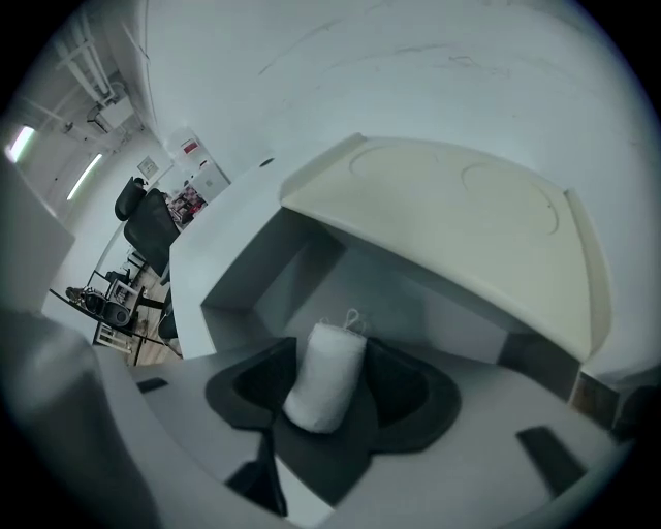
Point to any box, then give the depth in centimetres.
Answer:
(413, 301), 11.4 centimeters
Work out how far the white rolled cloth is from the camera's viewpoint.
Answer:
8.0 centimeters
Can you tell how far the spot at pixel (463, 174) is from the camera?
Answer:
7.2 centimeters
